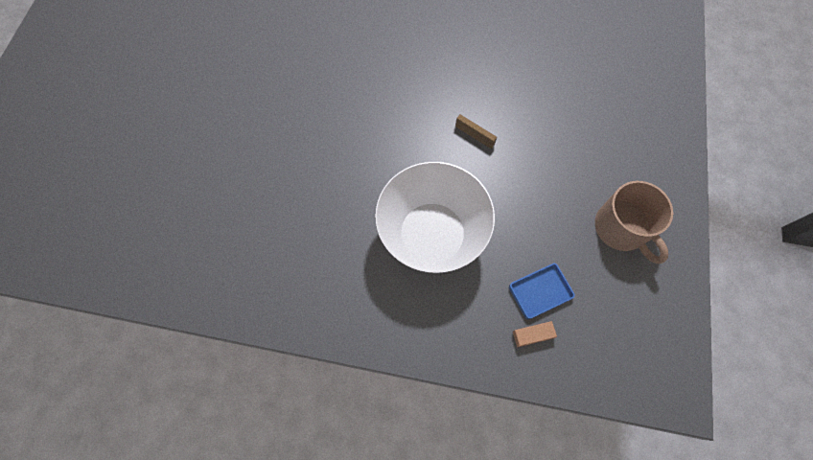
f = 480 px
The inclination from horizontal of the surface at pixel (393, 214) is 62 degrees.
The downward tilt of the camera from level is 70 degrees.
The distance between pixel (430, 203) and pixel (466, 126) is 13.6cm.
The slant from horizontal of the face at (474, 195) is 67 degrees.
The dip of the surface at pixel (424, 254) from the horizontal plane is 1 degree.
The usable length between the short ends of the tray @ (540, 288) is 7.1cm.
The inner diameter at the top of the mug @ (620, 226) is 7.4cm.
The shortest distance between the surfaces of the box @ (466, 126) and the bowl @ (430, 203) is 10.2cm.
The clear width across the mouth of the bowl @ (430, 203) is 15.2cm.
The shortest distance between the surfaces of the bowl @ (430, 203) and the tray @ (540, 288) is 7.2cm.
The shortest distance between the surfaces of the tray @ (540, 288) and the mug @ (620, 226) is 8.1cm.
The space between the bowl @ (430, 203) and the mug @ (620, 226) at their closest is 15.9cm.
